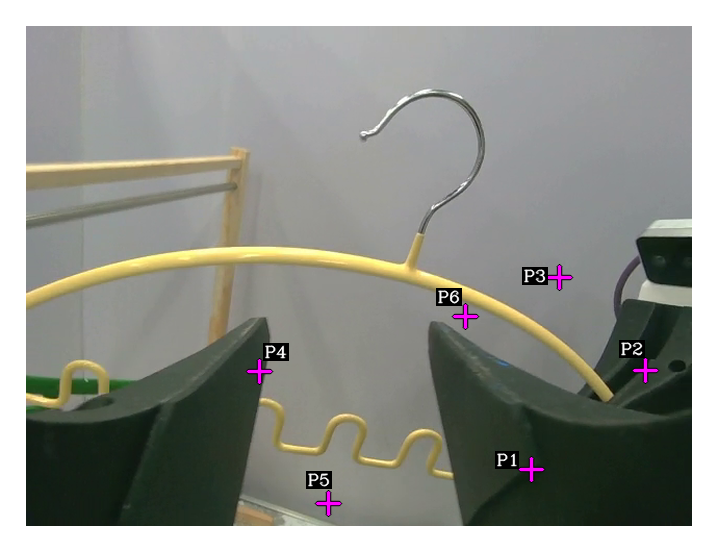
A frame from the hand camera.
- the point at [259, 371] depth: 13.8 centimeters
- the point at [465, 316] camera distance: 58.6 centimeters
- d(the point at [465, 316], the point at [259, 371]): 49.0 centimeters
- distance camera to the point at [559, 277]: 55.0 centimeters
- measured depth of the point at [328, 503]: 74.2 centimeters
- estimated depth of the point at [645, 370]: 24.0 centimeters
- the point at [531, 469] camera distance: 6.7 centimeters
